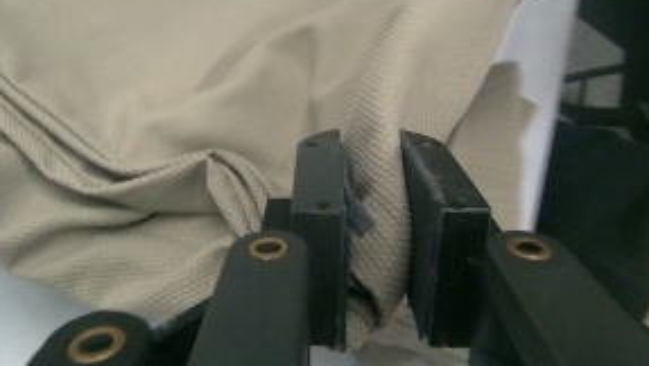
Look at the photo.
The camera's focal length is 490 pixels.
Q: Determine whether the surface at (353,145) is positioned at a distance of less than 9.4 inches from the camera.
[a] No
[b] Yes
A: [b]
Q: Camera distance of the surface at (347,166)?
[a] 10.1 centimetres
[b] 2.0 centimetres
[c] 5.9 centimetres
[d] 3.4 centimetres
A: [a]
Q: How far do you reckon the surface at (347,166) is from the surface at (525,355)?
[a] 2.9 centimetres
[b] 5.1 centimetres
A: [b]
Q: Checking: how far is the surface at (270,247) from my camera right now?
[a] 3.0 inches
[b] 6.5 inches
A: [a]
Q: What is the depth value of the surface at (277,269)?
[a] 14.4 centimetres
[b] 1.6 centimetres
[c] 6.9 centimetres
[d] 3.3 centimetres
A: [c]
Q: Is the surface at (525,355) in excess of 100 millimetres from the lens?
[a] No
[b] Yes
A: [a]
